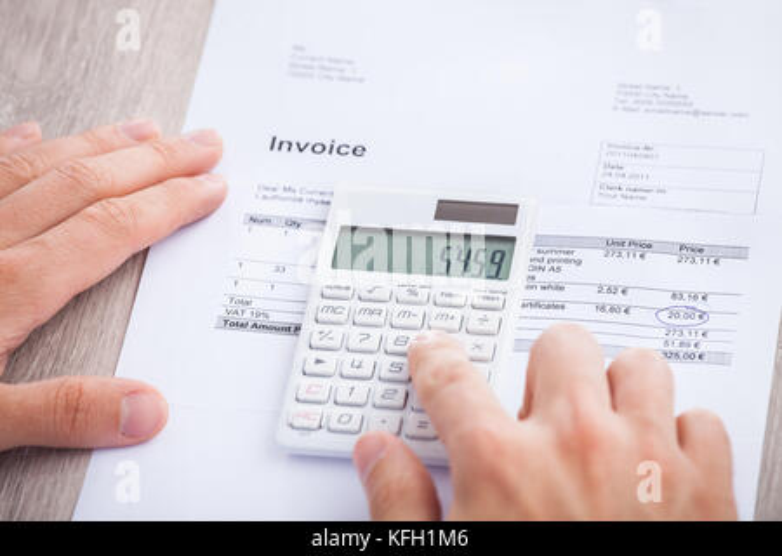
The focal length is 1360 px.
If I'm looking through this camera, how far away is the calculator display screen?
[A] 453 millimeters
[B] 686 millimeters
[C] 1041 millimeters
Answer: A
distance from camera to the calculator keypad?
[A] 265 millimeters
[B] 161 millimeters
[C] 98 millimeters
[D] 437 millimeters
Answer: D
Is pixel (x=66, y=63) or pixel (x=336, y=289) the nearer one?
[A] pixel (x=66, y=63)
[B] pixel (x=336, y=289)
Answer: B
